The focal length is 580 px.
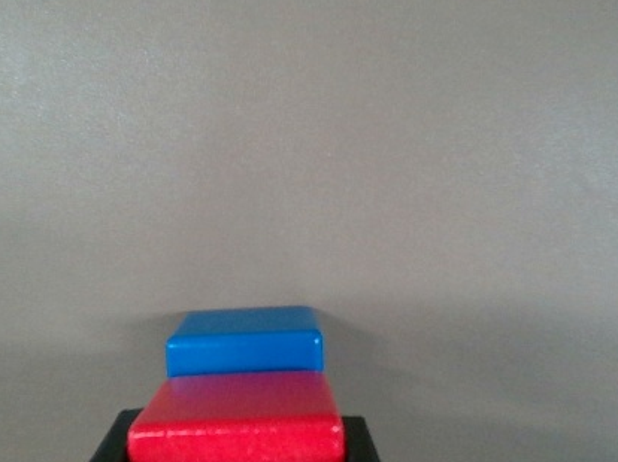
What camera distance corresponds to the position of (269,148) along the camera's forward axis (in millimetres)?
224

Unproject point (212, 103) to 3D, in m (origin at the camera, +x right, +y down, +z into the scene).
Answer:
(-0.037, -0.049, 0.222)

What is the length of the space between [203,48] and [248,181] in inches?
2.11

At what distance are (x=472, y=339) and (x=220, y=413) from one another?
12.8cm

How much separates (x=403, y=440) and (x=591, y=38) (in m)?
0.176

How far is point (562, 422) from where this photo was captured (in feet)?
0.776

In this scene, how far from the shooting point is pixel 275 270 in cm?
22.6

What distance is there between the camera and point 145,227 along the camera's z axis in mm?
222

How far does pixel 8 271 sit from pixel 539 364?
21.4 cm

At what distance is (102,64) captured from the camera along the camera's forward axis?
21.8cm

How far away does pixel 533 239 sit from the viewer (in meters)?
0.232

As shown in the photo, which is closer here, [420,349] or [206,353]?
[206,353]

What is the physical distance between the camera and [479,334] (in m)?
0.233

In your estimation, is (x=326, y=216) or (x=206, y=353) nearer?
(x=206, y=353)

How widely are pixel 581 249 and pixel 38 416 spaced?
0.226m

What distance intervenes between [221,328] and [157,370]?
0.051m

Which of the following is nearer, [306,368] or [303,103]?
[306,368]

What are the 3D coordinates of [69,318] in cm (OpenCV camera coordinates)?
(-9.4, 3.4, 22.2)

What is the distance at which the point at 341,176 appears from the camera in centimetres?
22.6

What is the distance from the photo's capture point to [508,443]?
0.773 ft

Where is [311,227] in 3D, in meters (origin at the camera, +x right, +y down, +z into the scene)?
(0.001, -0.001, 0.226)
